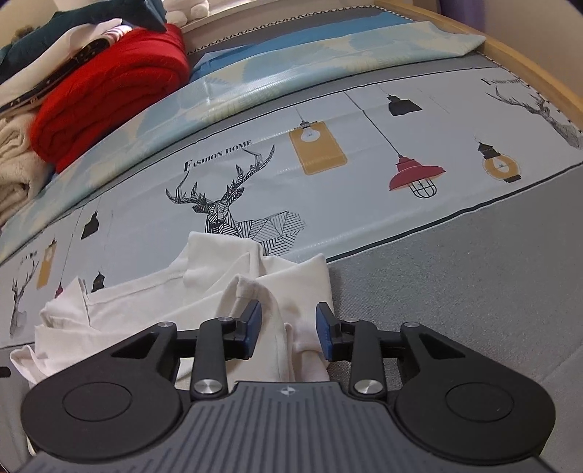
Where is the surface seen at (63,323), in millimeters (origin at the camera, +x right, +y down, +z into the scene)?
(-354, 125, 304)

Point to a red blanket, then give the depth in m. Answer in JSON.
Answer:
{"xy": [109, 95], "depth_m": 0.537}

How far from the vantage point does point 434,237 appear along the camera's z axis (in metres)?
0.247

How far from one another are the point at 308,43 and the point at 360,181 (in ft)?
1.762

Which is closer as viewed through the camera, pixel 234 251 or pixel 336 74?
pixel 234 251

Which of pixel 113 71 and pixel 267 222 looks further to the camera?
pixel 113 71

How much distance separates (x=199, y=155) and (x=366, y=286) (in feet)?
1.142

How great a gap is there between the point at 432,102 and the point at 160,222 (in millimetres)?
472

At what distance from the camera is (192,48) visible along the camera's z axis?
86.9 centimetres

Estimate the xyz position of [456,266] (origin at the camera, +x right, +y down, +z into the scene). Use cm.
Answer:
(15.9, 2.1, 22.4)

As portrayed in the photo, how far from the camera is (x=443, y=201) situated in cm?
26.5

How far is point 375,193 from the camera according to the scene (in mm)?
295

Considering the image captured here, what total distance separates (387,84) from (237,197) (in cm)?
34.6

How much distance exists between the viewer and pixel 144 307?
288 millimetres

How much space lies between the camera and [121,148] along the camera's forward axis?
1.791 ft

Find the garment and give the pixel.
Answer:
(204, 291)

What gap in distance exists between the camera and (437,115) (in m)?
0.343

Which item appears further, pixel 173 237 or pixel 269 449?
pixel 173 237

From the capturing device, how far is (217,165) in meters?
0.398
